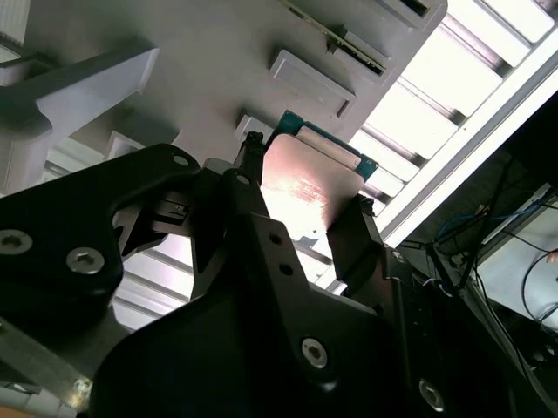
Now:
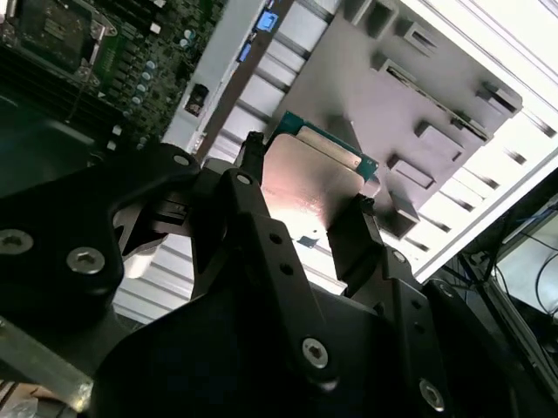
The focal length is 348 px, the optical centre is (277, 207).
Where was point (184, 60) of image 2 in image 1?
out of view
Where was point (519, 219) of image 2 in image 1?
[500, 215]
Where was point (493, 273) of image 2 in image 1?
[474, 276]
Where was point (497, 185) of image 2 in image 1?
[424, 161]
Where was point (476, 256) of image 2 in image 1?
[456, 258]
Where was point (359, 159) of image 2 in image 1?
moved
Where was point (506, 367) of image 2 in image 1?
on the gripper
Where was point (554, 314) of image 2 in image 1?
[543, 321]
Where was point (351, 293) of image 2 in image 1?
on the gripper
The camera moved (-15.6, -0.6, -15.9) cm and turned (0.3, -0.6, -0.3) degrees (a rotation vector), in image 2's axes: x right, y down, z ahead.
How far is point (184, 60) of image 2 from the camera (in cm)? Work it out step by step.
Match in image 1: out of view, so can't triangulate
Depth by eye ≈ 33.9 cm
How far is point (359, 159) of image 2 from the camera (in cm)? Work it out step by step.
Match in image 1: it moved, so can't triangulate
Depth by eye ≈ 14.0 cm
